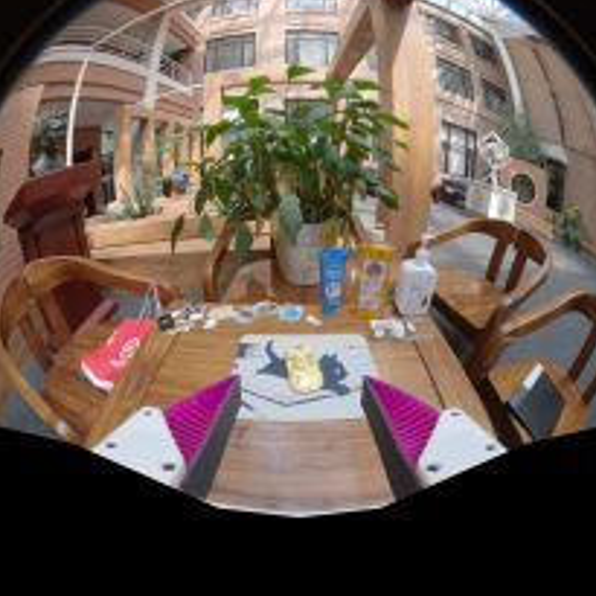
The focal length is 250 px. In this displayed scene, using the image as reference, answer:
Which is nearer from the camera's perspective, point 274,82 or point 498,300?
point 498,300

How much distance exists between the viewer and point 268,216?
897mm

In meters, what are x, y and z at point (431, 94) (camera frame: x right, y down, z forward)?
(0.872, -1.307, 1.048)

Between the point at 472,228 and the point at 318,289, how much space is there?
1.01 meters

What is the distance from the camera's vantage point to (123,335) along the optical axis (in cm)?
68.3

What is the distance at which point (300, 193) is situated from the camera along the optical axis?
0.93 m

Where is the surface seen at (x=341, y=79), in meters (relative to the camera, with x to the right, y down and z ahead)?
(0.742, -3.703, 3.065)

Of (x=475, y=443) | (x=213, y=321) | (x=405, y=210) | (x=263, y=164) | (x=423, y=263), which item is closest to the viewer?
(x=475, y=443)

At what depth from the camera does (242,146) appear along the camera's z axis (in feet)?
2.67

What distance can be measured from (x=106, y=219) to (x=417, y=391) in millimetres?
3728

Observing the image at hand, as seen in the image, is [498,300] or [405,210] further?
[405,210]

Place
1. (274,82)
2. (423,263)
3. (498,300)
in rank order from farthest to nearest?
(274,82)
(498,300)
(423,263)

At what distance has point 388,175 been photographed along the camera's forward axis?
1.44 m

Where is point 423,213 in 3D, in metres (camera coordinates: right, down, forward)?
(0.840, -0.559, 1.495)

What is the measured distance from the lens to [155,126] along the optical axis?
4.78m

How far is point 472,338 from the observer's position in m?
0.81

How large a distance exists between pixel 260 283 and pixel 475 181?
613.6cm

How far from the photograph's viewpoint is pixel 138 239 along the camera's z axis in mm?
2034

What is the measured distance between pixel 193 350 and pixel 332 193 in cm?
72.3

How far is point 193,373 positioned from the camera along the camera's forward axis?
430mm

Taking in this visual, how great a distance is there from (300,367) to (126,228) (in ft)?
7.86

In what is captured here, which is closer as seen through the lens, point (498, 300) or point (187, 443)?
point (187, 443)

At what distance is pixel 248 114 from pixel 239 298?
0.71m
